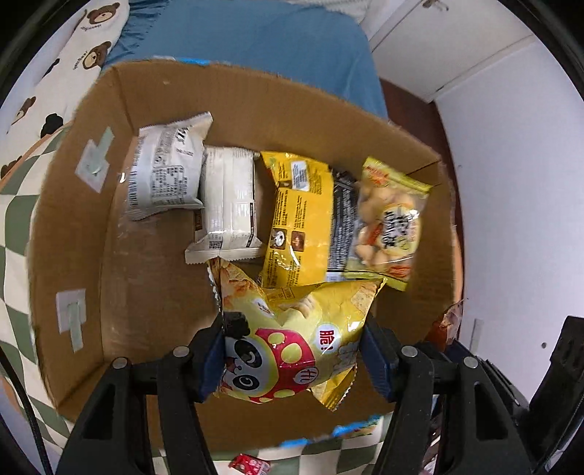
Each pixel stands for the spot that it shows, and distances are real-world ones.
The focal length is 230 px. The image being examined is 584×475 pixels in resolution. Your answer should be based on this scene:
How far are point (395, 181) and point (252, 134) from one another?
0.14 metres

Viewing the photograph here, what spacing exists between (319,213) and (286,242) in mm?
41

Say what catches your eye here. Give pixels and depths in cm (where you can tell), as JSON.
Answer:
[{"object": "yellow packet", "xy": [299, 219], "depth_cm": 19.5}, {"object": "clear puff bag", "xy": [390, 222]}, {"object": "small red candy", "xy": [251, 466]}, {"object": "yellow panda snack bag", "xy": [292, 329], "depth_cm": 8.9}, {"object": "open cardboard box", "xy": [66, 234]}]

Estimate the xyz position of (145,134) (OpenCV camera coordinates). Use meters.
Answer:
(-0.131, -0.100, 0.147)

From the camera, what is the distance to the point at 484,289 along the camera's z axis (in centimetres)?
125.3

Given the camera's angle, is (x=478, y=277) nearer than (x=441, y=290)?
No

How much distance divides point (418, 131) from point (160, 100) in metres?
1.91

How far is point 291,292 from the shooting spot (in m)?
0.10

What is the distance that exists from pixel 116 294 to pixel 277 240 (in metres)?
0.17

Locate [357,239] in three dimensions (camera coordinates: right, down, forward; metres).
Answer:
(0.065, -0.008, 0.224)

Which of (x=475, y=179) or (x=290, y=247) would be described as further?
(x=475, y=179)

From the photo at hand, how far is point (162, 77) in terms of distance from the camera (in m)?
0.11

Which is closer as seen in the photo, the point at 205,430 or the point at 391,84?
the point at 205,430

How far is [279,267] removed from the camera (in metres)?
0.19

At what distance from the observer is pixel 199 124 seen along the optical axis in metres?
0.16

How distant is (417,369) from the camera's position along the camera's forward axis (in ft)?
0.20

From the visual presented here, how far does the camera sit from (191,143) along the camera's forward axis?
0.515 feet

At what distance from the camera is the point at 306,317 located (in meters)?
0.09
